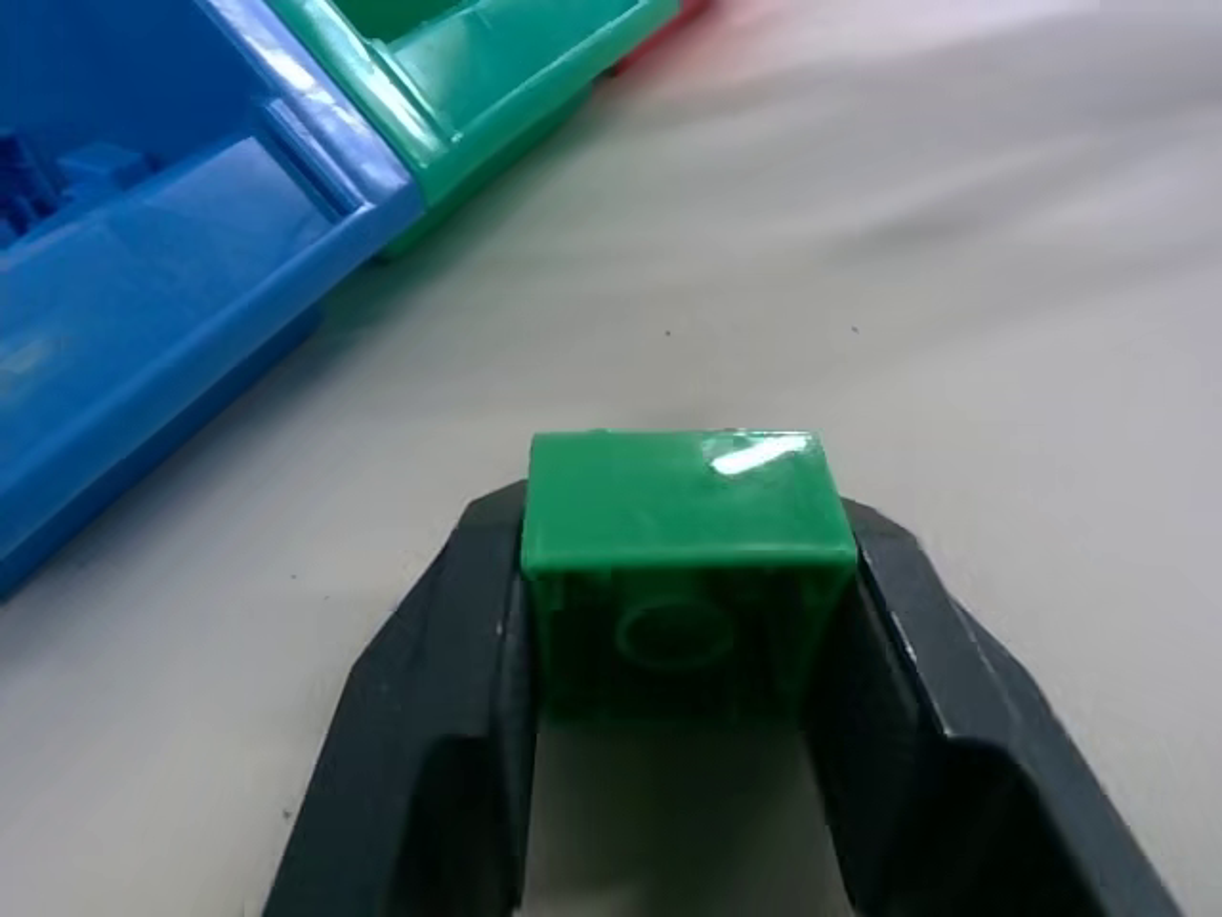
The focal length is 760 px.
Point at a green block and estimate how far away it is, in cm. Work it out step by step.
Location: (690, 558)
Opposite edges: (526, 575), (852, 575)
Apparent span = 852 − 526 = 326 px
True span ≈ 3.1 cm
Distance = focal length × true span ÷ apparent span = 760 × 3.1 ÷ 326 = 7.2 cm
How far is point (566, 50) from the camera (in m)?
0.183
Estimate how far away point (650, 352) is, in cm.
15.3
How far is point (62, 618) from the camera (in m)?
0.119
